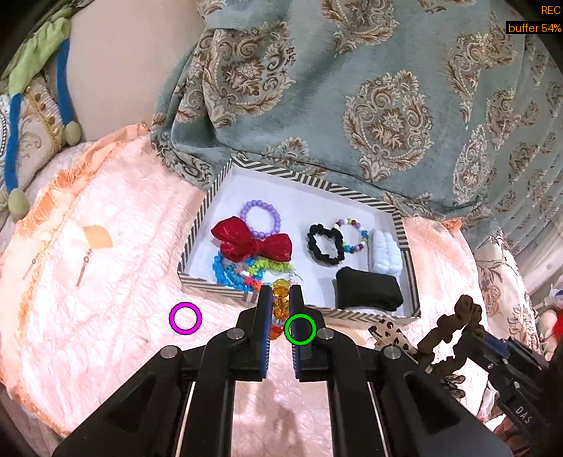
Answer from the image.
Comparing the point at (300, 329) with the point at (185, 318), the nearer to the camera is the point at (300, 329).
